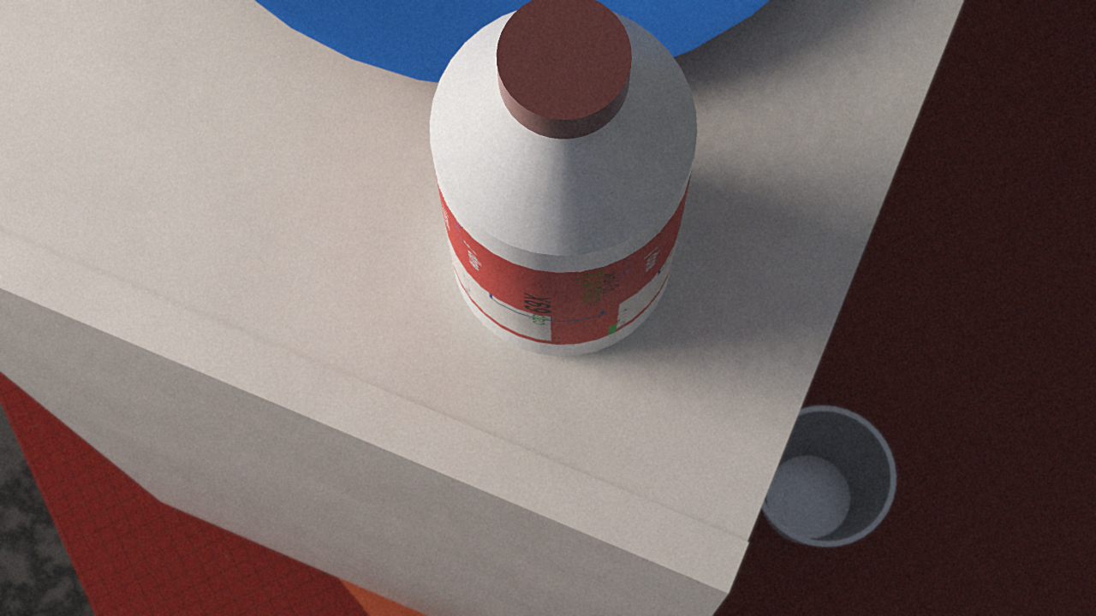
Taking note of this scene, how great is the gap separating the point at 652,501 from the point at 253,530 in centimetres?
54.8

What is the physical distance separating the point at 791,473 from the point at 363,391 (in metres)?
0.62

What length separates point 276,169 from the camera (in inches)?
23.87

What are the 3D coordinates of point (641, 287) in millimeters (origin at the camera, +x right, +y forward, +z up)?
(25, 546, 6)

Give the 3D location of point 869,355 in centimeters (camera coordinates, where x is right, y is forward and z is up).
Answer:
(18.9, 119.2, -2.8)

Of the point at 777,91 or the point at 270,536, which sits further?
the point at 270,536

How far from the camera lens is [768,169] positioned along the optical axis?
60.6 centimetres

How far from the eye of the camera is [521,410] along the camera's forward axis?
1.929 feet

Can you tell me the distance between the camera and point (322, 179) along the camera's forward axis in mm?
605

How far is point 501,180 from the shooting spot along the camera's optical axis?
0.48 metres

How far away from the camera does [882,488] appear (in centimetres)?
110.8

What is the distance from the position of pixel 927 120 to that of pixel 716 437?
68.4cm

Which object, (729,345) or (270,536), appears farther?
(270,536)

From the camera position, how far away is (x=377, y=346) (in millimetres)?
593

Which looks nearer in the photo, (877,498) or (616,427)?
(616,427)

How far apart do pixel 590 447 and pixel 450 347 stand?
50 millimetres

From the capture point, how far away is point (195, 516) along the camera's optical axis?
116.8cm
